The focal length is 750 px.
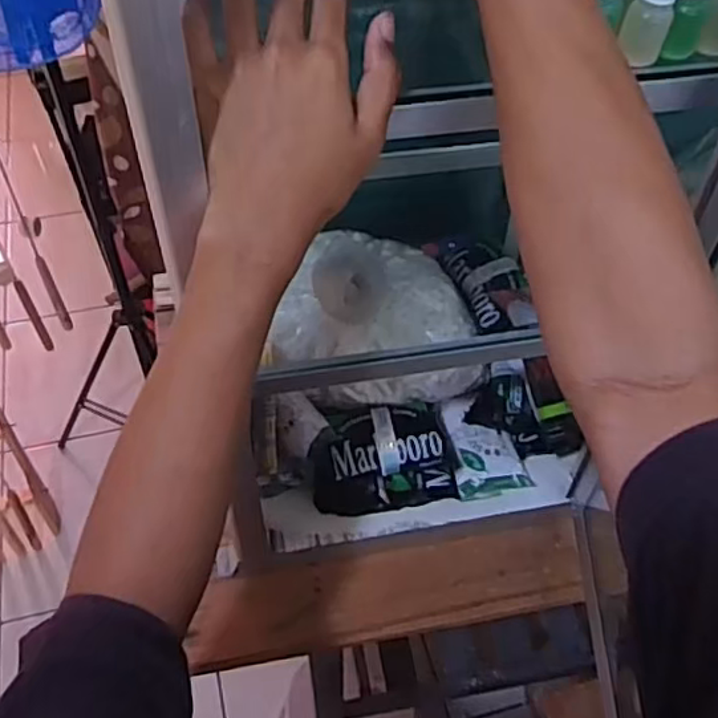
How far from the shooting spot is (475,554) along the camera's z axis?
0.72 m

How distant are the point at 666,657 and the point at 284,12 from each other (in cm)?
32.2

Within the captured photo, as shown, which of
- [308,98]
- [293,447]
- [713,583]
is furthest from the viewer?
[293,447]

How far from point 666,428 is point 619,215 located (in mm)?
85

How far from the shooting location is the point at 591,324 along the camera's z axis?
0.31 m

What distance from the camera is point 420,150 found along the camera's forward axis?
607 mm

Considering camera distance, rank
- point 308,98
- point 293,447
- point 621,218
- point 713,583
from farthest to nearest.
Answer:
1. point 293,447
2. point 308,98
3. point 621,218
4. point 713,583

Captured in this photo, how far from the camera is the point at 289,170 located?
1.163 feet

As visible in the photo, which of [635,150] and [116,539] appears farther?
[116,539]

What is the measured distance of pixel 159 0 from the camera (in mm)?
293

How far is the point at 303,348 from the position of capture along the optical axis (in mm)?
694

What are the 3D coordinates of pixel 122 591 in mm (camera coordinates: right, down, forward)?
(-117, 115, 373)

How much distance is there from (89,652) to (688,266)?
319 millimetres

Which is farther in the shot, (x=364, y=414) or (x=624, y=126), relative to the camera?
(x=364, y=414)

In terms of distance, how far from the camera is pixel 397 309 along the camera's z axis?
2.276 ft

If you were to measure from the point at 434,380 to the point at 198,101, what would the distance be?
0.41 meters

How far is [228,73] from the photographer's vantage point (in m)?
0.35

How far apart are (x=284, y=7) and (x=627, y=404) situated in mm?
242

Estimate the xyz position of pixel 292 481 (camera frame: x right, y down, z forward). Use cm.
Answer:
(-6.1, 11.1, 68.9)

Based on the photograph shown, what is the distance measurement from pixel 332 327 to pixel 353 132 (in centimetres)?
34.0

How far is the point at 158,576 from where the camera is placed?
1.227 ft

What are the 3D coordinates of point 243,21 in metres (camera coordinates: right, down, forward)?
(-0.055, -0.162, 0.357)
